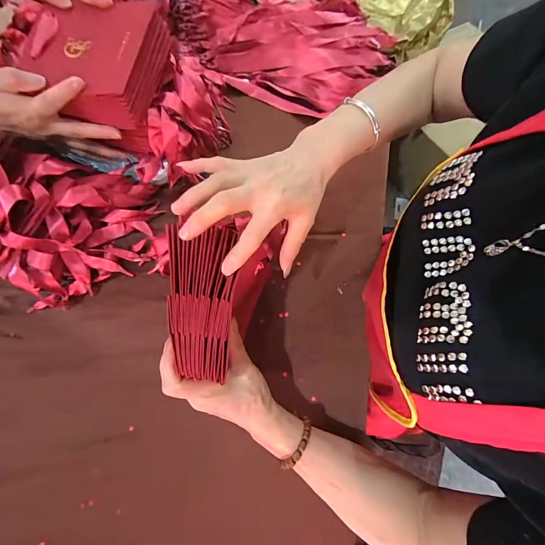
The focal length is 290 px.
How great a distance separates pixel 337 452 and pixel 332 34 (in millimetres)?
608

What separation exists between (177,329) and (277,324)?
0.546 ft

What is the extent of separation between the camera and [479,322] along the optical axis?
184 mm

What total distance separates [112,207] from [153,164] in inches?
3.24

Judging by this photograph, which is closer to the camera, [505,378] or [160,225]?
[505,378]

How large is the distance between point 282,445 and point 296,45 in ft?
1.924

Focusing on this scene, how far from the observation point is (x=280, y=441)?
0.282m

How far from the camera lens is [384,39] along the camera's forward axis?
0.503 m

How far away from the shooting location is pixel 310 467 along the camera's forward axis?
11.17 inches

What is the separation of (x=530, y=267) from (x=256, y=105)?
18.09 inches

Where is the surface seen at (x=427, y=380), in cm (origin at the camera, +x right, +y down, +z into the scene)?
(10.1, 7.1, 19.4)

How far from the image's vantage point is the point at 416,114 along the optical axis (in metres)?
0.323

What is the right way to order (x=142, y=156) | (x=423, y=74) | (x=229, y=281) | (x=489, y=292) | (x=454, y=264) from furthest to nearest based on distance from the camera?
(x=142, y=156)
(x=423, y=74)
(x=229, y=281)
(x=454, y=264)
(x=489, y=292)

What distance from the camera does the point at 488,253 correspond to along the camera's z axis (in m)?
0.193

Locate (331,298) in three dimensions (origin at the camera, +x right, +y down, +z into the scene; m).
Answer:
(0.079, 0.035, 0.402)

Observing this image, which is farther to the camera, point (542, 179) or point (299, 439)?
point (299, 439)

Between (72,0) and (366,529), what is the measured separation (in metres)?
0.670

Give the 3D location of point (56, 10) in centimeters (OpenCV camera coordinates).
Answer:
(-26.5, -31.9, 35.4)

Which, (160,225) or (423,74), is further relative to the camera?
(160,225)

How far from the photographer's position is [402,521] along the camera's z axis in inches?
9.78

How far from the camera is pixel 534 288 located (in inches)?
6.50

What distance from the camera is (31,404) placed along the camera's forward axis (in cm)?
36.4

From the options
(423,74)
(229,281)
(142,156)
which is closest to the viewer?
(229,281)
